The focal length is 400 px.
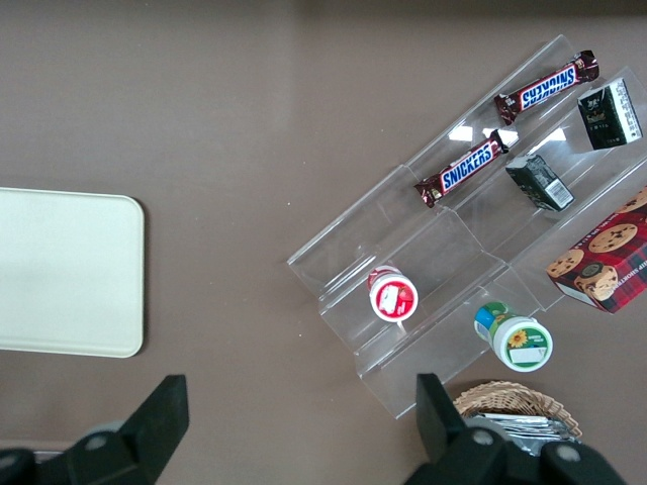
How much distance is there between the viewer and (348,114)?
587 millimetres

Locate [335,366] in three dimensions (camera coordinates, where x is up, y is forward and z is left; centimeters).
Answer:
(-20.1, 63.3, -0.9)

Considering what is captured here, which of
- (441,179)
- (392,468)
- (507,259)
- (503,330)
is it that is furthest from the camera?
(392,468)

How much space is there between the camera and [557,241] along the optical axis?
0.553 metres

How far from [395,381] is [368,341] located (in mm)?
70

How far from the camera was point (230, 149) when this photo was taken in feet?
1.961

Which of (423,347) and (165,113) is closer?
(423,347)

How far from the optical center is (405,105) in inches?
22.99

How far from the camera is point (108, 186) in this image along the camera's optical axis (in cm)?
61.2

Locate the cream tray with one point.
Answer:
[61,273]

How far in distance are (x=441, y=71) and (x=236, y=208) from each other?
0.360 m

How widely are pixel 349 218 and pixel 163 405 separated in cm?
49.3

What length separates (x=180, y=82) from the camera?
1.937ft

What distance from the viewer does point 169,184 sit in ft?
1.997

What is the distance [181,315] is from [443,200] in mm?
438

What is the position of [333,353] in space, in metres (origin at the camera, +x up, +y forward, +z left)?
(-0.179, 0.631, -0.005)

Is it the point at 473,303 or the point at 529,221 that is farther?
the point at 529,221

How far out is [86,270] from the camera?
0.629m
